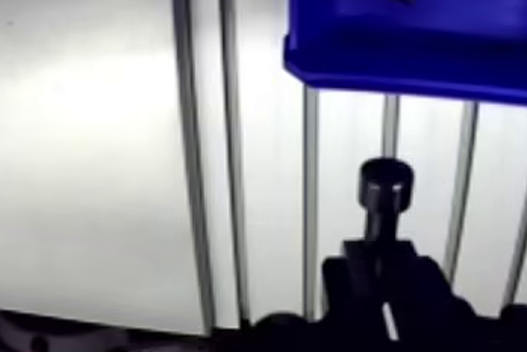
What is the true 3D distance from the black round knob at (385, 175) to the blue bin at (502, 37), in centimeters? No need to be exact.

I get 21 centimeters.

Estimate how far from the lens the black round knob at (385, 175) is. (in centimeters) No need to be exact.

It's roughly 16 centimeters from the lens.

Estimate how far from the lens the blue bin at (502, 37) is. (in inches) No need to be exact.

Estimated at 12 inches.

